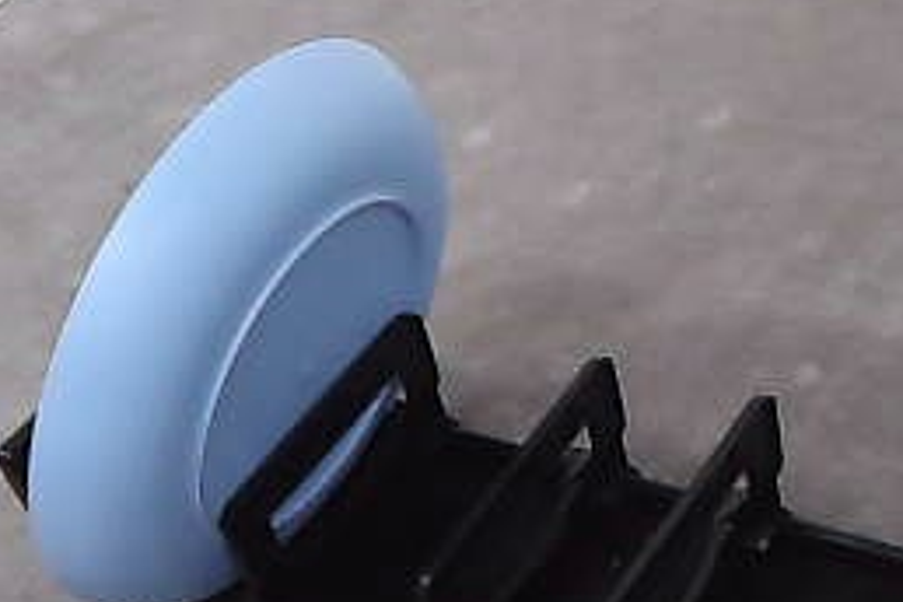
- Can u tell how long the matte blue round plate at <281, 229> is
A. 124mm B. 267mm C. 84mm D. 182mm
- D.
